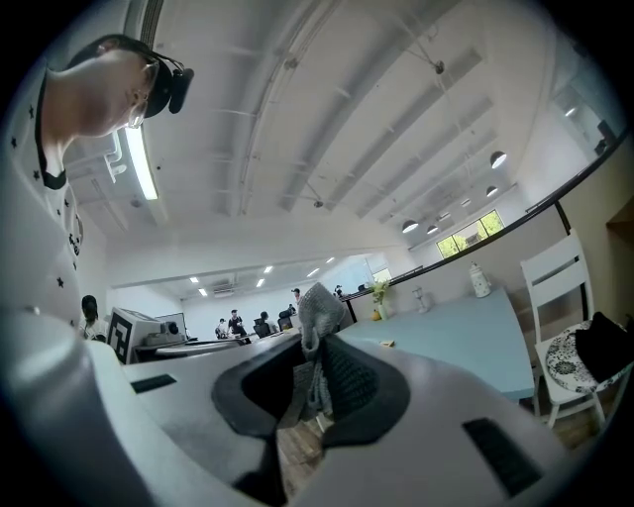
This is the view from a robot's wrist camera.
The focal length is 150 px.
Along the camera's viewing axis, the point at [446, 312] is 0.64 metres out.
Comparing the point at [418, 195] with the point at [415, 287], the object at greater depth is the point at [418, 195].
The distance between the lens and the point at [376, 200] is 4.76 metres.
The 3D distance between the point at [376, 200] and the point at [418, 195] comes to 1.70 metres.
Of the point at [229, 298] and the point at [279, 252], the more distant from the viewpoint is the point at [229, 298].
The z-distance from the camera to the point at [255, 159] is 2.06 metres.
